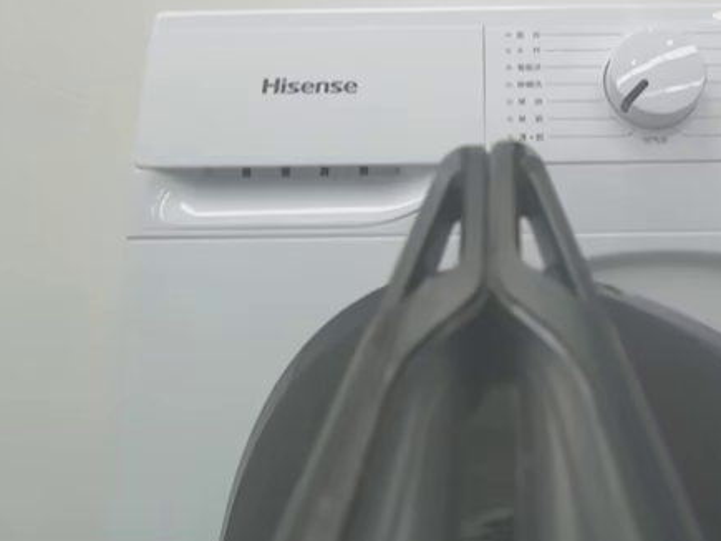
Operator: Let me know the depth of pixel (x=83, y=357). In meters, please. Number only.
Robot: 1.110
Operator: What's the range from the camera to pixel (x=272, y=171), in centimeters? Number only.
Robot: 46.7
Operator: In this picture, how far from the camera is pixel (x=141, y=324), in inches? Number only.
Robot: 18.7
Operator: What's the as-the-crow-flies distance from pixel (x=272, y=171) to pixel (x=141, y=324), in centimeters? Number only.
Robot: 10.6
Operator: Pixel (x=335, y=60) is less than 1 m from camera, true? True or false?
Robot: True
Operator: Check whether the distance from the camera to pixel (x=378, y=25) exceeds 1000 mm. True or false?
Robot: False
